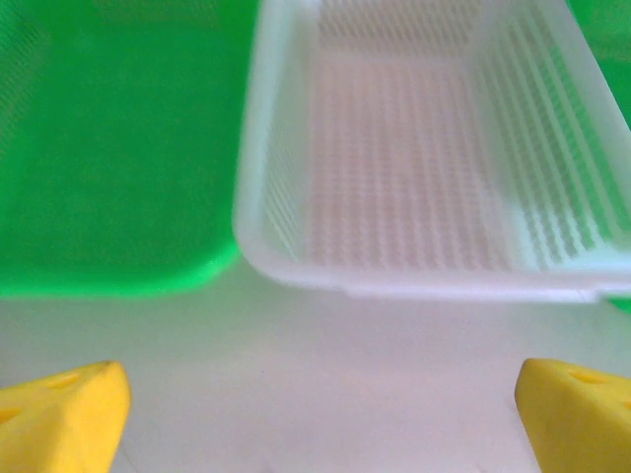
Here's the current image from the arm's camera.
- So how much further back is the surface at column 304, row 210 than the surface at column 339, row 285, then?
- ~130 millimeters
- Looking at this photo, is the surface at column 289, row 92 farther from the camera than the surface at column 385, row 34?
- Nope
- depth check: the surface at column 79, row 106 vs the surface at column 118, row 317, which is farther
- The surface at column 79, row 106
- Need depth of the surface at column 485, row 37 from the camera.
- ~408 millimeters
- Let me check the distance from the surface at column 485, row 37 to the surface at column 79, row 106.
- ~426 millimeters
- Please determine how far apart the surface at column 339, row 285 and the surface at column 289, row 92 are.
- ~208 millimeters
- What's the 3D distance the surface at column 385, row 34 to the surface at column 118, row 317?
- ~384 millimeters
